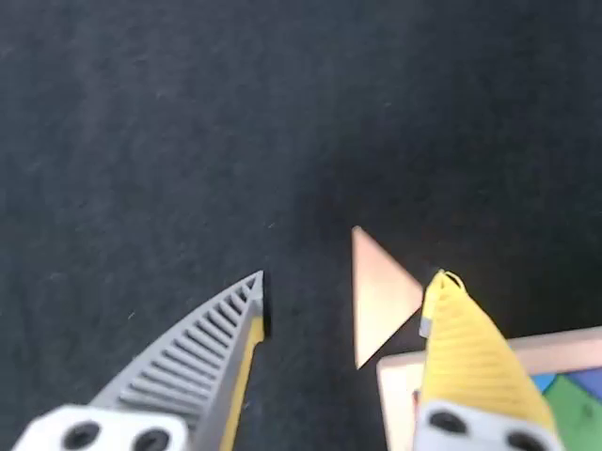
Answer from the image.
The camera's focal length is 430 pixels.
**Estimate the true distance between pixel <570, 239> and the tan triangle located at <382, 295>.
A) 19 mm
B) 10 mm
C) 63 mm
D) 34 mm**
C

**Depth estimate for the tan triangle located at <382, 295>, please.
A) 144 mm
B) 67 mm**
A

**Estimate the camera's range to pixel <257, 156>.
A) 89 mm
B) 140 mm**
B

